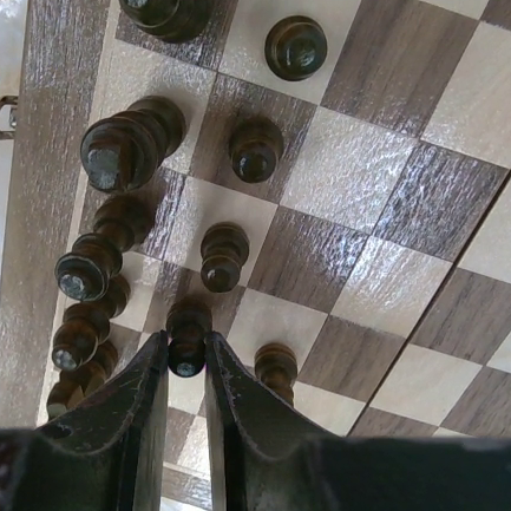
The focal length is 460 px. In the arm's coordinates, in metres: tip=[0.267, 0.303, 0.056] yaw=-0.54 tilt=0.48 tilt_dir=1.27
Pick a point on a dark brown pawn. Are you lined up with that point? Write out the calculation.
Dark brown pawn: pixel (224, 248)
Spot straight below the gripper: (187, 341)
Error right in the picture: about 0.011 m
Error up in the picture: about 0.032 m
Picture right, in the arm's axes = (cos(yaw), sin(yaw)) = (cos(-0.54), sin(-0.54)) = (0.858, -0.514)
Picture up, in the arm's axes = (-sin(yaw), cos(yaw)) = (0.514, 0.858)
Move = error right * picture right + error up * picture up = 0.011 * (0.858, -0.514) + 0.032 * (0.514, 0.858) = (0.026, 0.022) m
Target = tip + move = (0.267, 0.303) + (0.026, 0.022) = (0.293, 0.325) m
Length of the move = sqrt(0.026^2 + 0.022^2) = 0.034 m
Lined up (within 0.02 m)? 0.034 >= 0.02, so no
